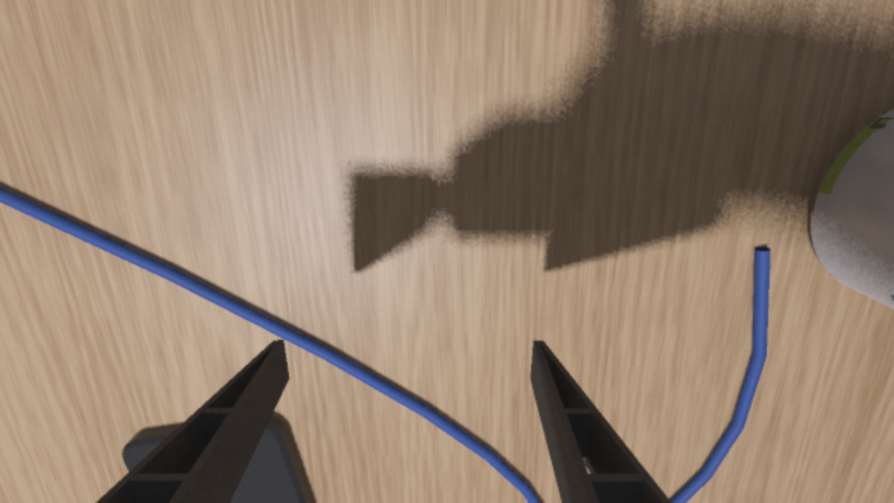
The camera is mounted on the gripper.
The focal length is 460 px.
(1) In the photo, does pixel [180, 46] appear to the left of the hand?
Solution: Yes.
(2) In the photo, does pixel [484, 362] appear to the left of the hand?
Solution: No.
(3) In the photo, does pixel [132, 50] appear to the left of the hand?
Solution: Yes.
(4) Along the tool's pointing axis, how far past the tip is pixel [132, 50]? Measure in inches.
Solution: Approximately 2.2 in.
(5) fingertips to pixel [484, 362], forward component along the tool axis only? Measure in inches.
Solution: About 2.1 in along the axis.
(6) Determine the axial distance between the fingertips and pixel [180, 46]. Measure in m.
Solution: Still 0.056 m.
